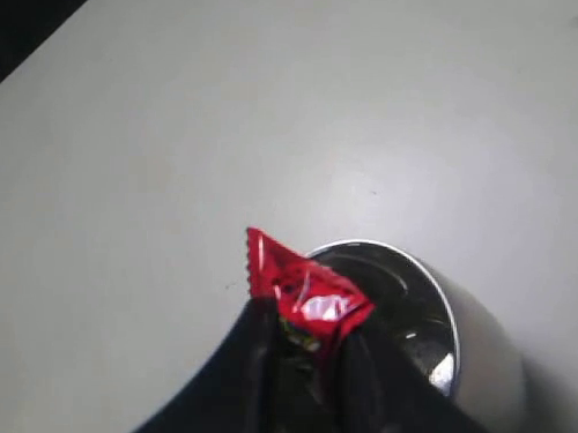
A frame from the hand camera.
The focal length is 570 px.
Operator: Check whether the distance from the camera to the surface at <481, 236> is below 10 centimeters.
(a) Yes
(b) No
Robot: (b) No
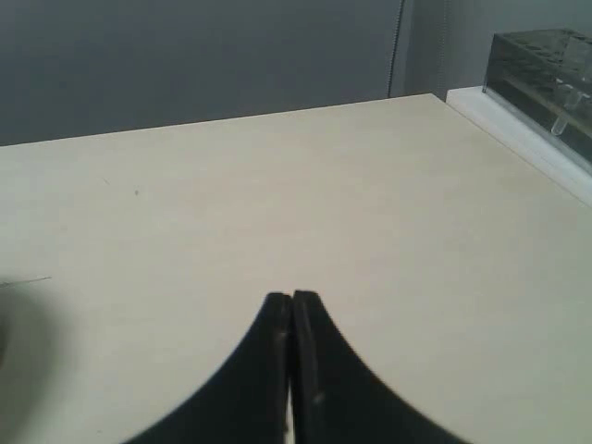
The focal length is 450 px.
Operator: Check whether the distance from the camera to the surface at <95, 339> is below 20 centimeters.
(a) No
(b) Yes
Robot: (a) No
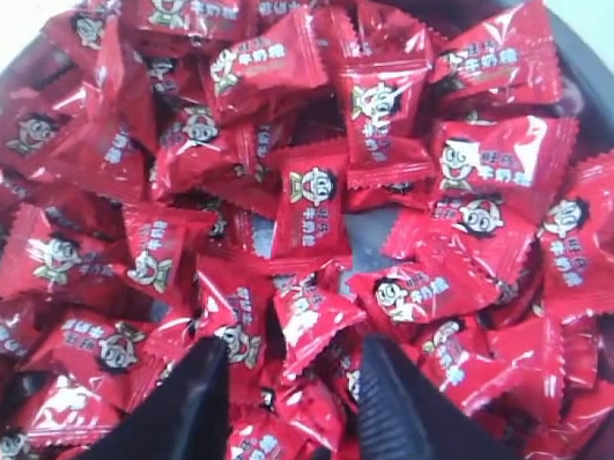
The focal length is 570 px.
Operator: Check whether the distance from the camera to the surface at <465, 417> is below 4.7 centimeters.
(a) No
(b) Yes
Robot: (a) No
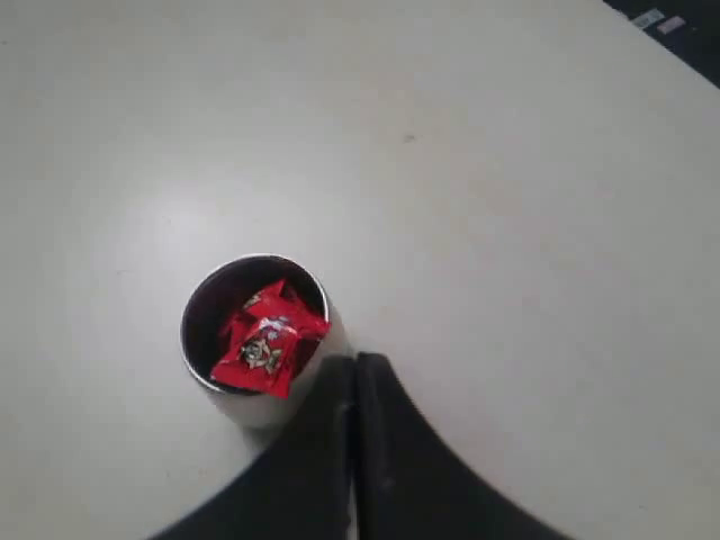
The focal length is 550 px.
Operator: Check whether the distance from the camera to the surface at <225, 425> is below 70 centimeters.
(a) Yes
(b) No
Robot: (a) Yes
